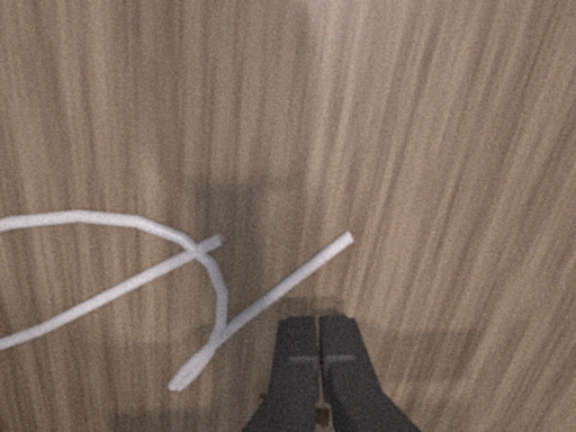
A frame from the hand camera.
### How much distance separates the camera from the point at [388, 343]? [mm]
114 mm.

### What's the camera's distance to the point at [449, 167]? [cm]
9.2 cm.

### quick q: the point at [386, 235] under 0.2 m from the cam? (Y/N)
Y.

